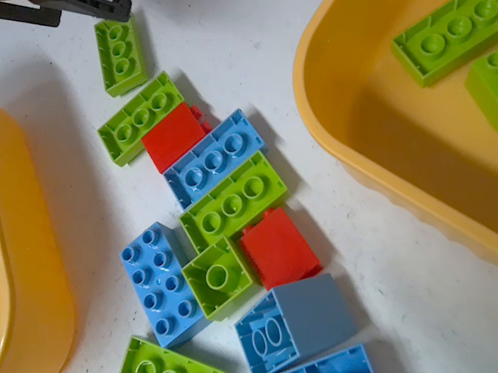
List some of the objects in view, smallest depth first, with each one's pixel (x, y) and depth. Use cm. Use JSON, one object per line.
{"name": "red toy brick", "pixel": [274, 246], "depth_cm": 22.5}
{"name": "green toy brick", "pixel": [220, 277], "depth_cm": 23.2}
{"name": "blue toy brick", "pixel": [152, 262], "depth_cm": 23.7}
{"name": "green toy brick", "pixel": [241, 200], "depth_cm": 24.2}
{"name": "blue toy brick", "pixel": [235, 140], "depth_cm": 26.0}
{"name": "red toy brick", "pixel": [182, 128], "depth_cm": 26.8}
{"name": "green toy brick", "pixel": [122, 135], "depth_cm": 29.2}

